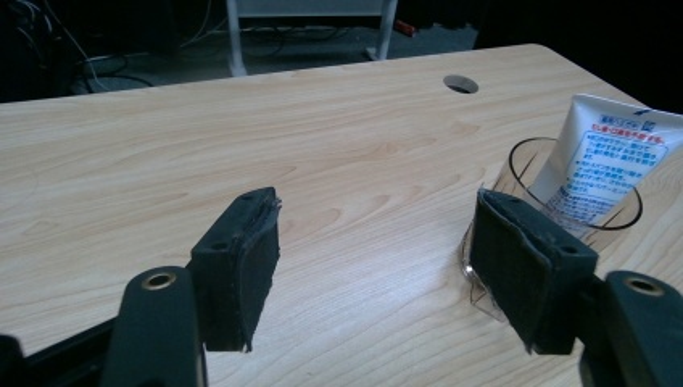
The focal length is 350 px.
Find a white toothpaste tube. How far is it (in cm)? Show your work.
Pixel: (619, 137)
Edge pixels: (567, 114), (634, 186)
Apparent span = √((634 − 567)² + (186 − 114)²) = 98 px
Real span ≈ 5.2 cm
Depth = focal length × real span / apparent span = 350 × 5.2 / 98 = 18.6 cm
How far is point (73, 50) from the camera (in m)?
1.422
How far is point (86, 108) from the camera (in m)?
0.354
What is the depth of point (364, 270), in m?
0.266
